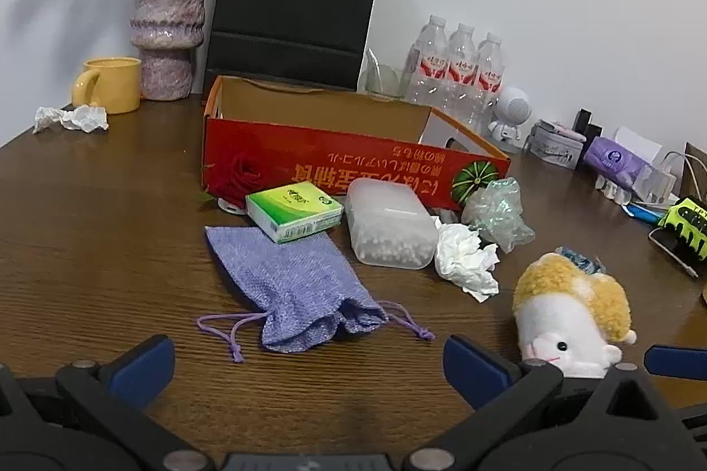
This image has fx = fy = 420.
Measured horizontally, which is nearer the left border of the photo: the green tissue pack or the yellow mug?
The yellow mug.
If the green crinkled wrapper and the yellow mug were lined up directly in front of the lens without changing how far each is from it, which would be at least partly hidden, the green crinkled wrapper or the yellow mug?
The yellow mug.
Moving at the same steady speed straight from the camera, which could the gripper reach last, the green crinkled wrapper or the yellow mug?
The yellow mug.
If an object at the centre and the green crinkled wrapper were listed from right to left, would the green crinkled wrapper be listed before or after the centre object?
Before.
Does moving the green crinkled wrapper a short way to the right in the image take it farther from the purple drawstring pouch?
Yes.
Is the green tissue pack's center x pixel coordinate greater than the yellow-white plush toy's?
No.
